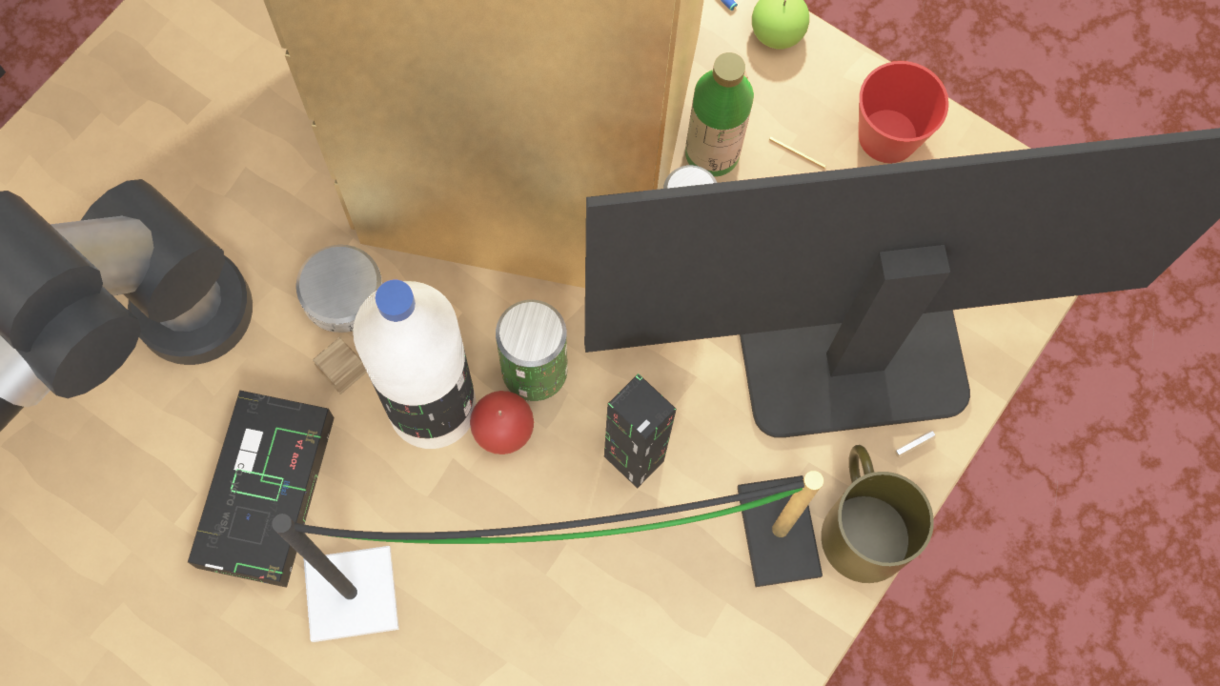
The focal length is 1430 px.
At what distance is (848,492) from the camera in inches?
51.58

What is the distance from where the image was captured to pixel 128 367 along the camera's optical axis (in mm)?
1435

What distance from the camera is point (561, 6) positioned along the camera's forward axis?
3.185 ft

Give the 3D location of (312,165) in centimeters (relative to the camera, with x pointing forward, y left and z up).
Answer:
(150.9, 31.3, 18.7)

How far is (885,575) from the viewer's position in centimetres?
133.9

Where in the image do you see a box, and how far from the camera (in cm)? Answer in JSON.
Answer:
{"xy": [638, 430], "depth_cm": 122.7}

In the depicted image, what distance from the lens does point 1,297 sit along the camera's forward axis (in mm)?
1110

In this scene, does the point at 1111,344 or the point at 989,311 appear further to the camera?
the point at 1111,344

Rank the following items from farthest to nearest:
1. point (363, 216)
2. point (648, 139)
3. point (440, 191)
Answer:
point (363, 216) > point (440, 191) > point (648, 139)

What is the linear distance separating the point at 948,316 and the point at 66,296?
0.840 m

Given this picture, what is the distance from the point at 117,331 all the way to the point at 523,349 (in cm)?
35.5

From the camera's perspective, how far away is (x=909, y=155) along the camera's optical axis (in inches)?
59.79

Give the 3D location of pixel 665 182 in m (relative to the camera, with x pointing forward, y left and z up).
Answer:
(1.367, -0.053, 0.153)

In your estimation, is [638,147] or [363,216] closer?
[638,147]

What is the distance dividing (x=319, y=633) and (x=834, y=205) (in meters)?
0.633

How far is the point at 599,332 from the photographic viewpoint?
129.7cm

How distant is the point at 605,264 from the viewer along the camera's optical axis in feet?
3.738

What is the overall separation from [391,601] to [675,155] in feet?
1.799
